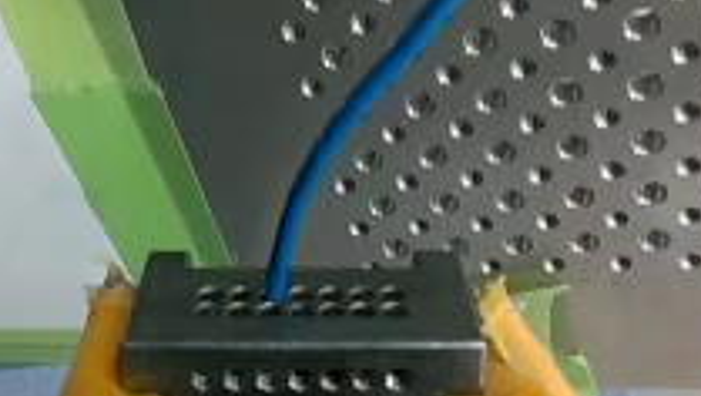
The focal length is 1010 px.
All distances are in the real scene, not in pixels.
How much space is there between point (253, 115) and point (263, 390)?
7.72 inches

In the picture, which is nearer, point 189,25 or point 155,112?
point 189,25

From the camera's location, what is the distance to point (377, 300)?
12.8 centimetres

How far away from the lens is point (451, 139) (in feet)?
1.005

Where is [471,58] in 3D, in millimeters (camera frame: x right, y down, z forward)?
(34, -39, 285)

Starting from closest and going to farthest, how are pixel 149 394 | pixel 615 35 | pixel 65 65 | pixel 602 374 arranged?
pixel 149 394 → pixel 615 35 → pixel 65 65 → pixel 602 374

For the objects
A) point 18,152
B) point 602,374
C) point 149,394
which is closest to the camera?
point 149,394

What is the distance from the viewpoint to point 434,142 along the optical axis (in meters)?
0.308

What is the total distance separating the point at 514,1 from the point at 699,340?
154mm

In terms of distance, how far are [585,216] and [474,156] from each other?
0.142 ft

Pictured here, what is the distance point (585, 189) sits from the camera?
1.051 feet

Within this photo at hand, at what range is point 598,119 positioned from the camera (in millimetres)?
299

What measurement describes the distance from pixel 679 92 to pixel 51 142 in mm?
198

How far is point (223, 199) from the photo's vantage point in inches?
13.42

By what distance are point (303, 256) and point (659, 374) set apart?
13.8 centimetres

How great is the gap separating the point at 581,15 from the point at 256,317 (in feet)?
0.576

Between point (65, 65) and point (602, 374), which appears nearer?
point (65, 65)

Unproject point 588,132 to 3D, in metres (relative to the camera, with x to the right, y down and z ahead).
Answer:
(0.069, -0.019, 0.300)

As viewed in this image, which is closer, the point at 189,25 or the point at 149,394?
the point at 149,394

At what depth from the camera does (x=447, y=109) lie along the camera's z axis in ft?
0.979

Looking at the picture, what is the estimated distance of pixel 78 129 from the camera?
32.7 centimetres

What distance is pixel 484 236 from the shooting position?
1.100 ft

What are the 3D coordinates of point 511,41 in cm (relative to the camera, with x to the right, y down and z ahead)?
(4.4, -4.3, 28.0)
